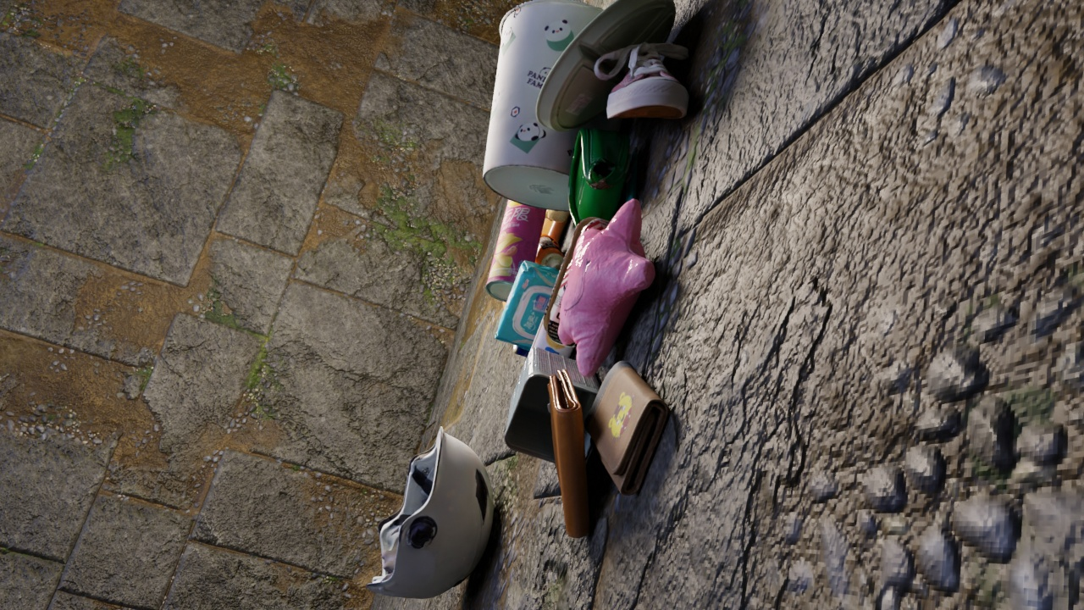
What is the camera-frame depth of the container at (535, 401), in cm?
85.9
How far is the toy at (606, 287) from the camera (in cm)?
84.6
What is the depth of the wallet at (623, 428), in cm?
69.0
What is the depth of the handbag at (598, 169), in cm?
100.7
